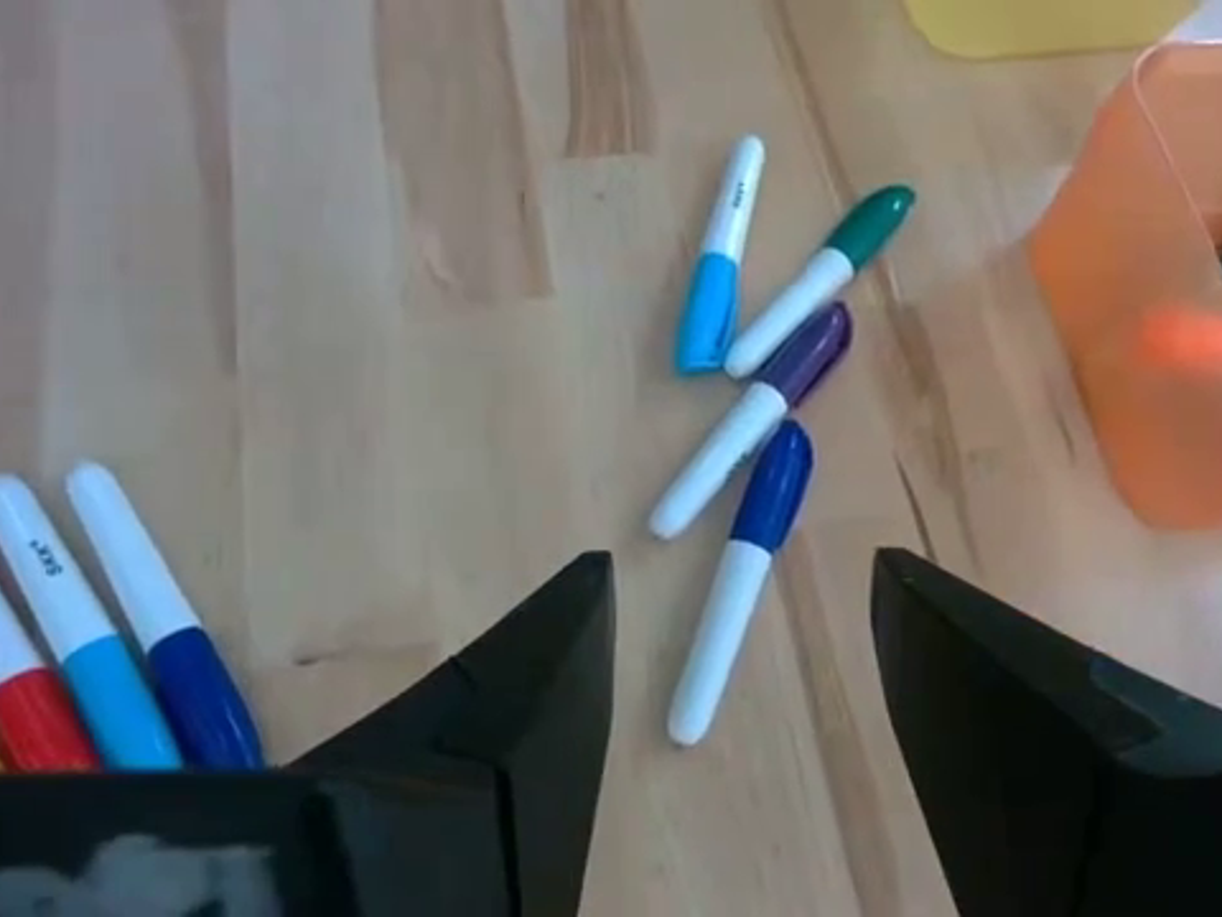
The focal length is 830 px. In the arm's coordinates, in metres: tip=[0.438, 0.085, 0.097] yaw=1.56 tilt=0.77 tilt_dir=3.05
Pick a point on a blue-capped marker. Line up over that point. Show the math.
Blue-capped marker: pixel (772, 500)
Where the gripper would land: (687, 692)
Offset right in the image ≈ 0.021 m
Offset up in the image ≈ 0.048 m
Image right, in the arm's axes = (cos(yaw), sin(yaw)) = (cos(1.56), sin(1.56)) = (0.011, 1.000)
Image up, in the arm's axes = (-sin(yaw), cos(yaw)) = (-1.000, 0.011)
Move = offset right · image right + offset up · image up = 0.021 · (0.011, 1.000) + 0.048 · (-1.000, 0.011) = (-0.048, 0.022) m
Target = tip + move = (0.438, 0.085) + (-0.048, 0.022) = (0.390, 0.107) m
Length of the move = √((-0.048)² + 0.022²) = 0.053 m
Lined up already (within 0.02 m)? 0.053 ≥ 0.02, so no
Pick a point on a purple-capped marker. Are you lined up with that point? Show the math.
Purple-capped marker: pixel (813, 352)
Where the gripper would land: (687, 692)
Offset right in the image ≈ 0.035 m
Offset up in the image ≈ 0.093 m
Image right, in the arm's axes = (cos(yaw), sin(yaw)) = (cos(1.56), sin(1.56)) = (0.011, 1.000)
Image up, in the arm's axes = (-sin(yaw), cos(yaw)) = (-1.000, 0.011)
Move = offset right · image right + offset up · image up = 0.035 · (0.011, 1.000) + 0.093 · (-1.000, 0.011) = (-0.093, 0.036) m
Target = tip + move = (0.438, 0.085) + (-0.093, 0.036) = (0.345, 0.121) m
Length of the move = √((-0.093)² + 0.036²) = 0.100 m
Lined up (within 0.02 m)? 0.100 ≥ 0.02, so no
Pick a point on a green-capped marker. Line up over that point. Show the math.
Green-capped marker: pixel (864, 233)
Where the gripper would land: (687, 692)
Offset right in the image ≈ 0.054 m
Offset up in the image ≈ 0.138 m
Image right, in the arm's axes = (cos(yaw), sin(yaw)) = (cos(1.56), sin(1.56)) = (0.011, 1.000)
Image up, in the arm's axes = (-sin(yaw), cos(yaw)) = (-1.000, 0.011)
Move = offset right · image right + offset up · image up = 0.054 · (0.011, 1.000) + 0.138 · (-1.000, 0.011) = (-0.137, 0.056) m
Target = tip + move = (0.438, 0.085) + (-0.137, 0.056) = (0.301, 0.141) m
Length of the move = √((-0.137)² + 0.056²) = 0.148 m
Lined up already (within 0.02 m)? 0.148 ≥ 0.02, so no
